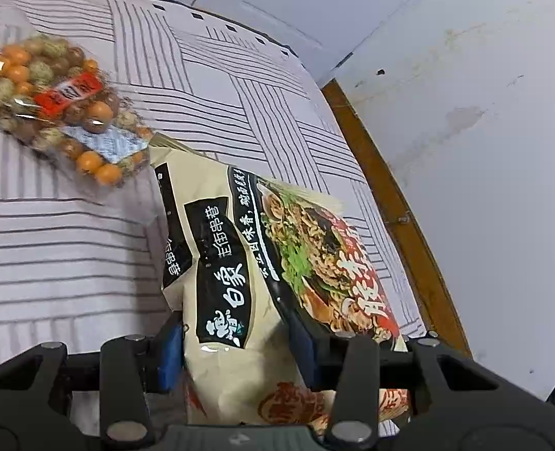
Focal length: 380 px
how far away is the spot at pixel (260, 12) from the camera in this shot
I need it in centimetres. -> Looks like 129.8 cm.
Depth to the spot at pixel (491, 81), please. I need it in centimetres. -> Close to 129.6 cm.
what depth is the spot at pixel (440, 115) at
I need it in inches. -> Somewhere near 57.3 in.
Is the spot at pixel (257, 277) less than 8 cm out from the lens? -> Nope.
